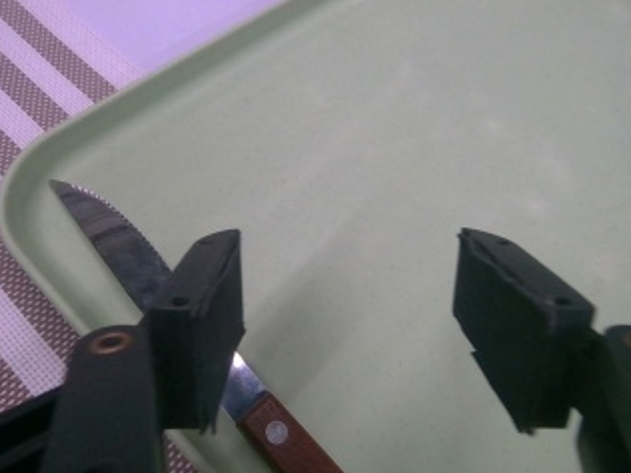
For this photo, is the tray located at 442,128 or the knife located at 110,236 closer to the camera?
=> knife
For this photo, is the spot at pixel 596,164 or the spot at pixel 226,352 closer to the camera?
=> spot at pixel 226,352
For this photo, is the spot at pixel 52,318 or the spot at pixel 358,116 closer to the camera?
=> spot at pixel 52,318
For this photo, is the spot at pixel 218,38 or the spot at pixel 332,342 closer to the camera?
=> spot at pixel 332,342
